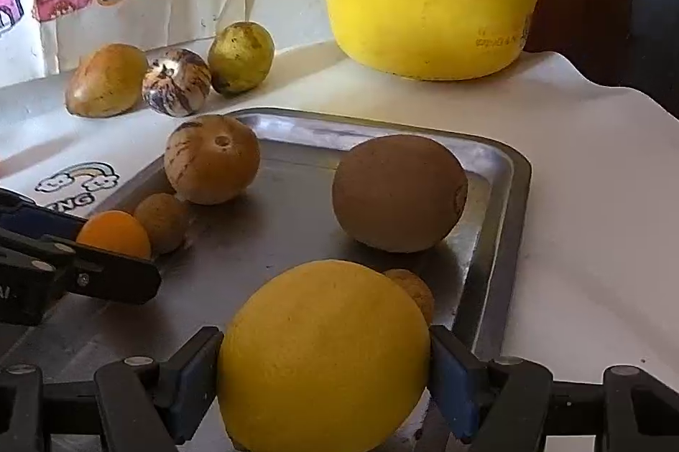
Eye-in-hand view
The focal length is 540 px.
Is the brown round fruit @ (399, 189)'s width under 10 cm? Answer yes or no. yes
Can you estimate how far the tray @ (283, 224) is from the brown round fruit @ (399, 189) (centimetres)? The real-world distance between the brown round fruit @ (399, 189) and the tray @ (283, 224) is approximately 7.2 cm.
